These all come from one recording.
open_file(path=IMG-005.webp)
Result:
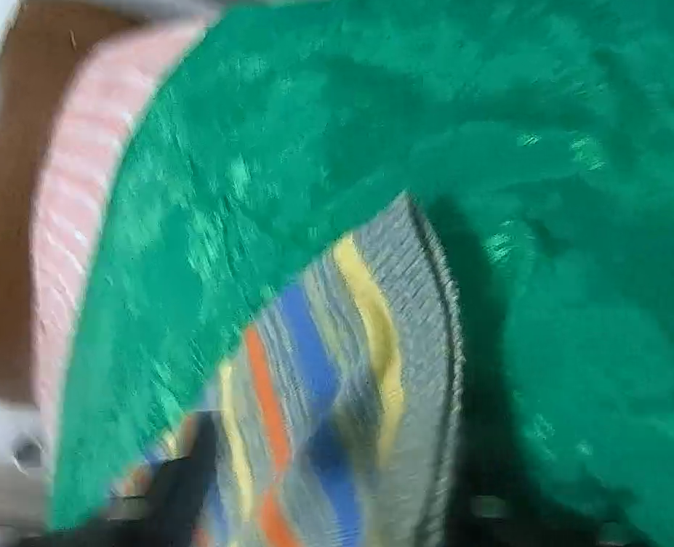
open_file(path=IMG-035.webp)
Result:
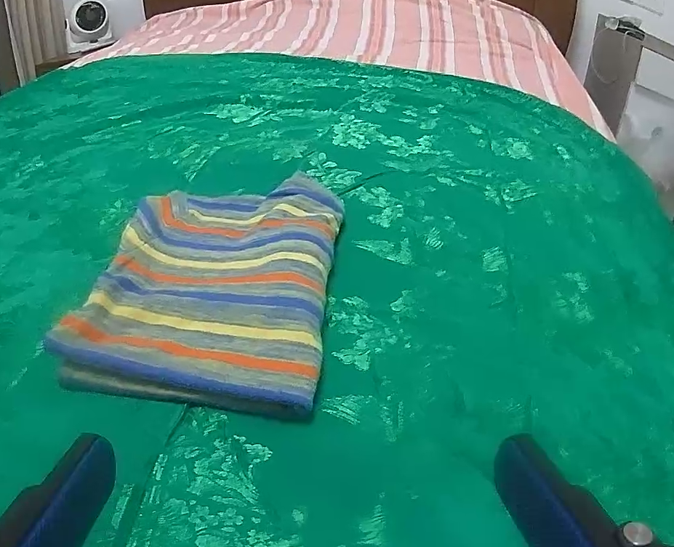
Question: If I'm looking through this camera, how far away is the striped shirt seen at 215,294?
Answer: around 0.342 m

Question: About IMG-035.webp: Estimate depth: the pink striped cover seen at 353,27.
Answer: around 1.312 m

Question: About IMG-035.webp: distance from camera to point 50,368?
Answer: around 0.292 m

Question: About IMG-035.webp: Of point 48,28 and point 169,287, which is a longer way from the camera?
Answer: point 48,28

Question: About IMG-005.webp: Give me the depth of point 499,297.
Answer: around 0.118 m

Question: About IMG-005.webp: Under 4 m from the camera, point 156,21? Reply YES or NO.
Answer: YES

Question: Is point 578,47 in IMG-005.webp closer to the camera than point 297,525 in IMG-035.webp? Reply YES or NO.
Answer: YES

